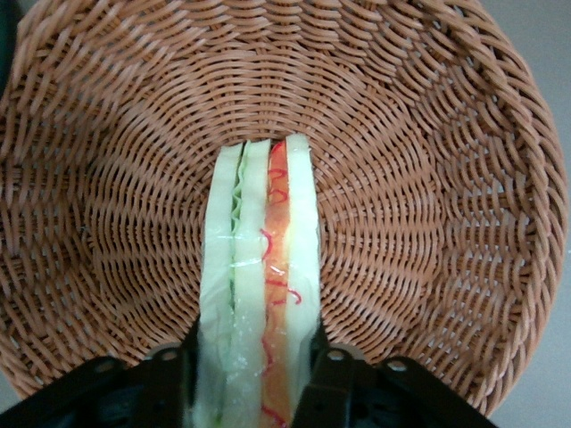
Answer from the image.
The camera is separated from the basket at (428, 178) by 8 inches.
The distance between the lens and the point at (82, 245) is 8 inches.
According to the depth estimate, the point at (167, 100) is 8 inches from the camera.
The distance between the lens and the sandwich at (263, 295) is 5 inches.
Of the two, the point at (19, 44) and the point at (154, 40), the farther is the point at (154, 40).
